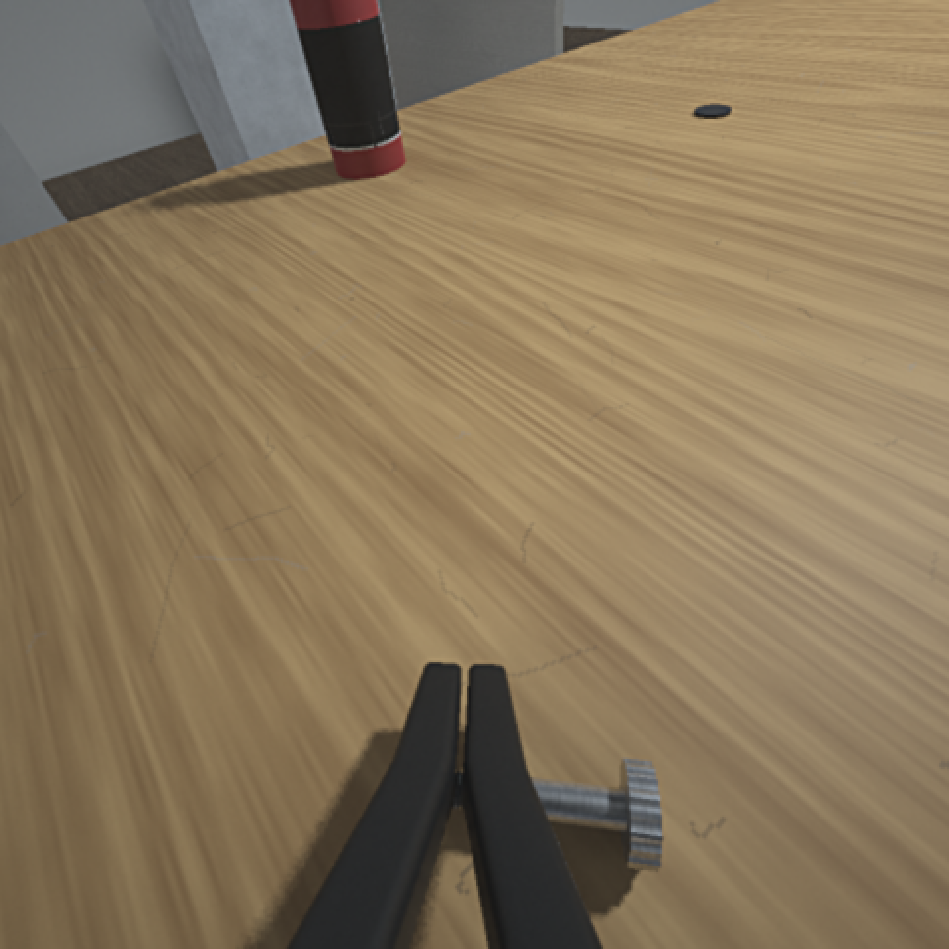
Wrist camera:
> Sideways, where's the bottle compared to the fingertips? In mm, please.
Estimate: 67 millimetres left.
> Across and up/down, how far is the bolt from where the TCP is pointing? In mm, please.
Move 23 millimetres right and 9 millimetres down.
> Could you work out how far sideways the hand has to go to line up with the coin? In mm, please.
It comes to 141 millimetres right.
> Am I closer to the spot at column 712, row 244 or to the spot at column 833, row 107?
Closest is the spot at column 712, row 244.
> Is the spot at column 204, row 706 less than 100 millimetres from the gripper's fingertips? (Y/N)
Y
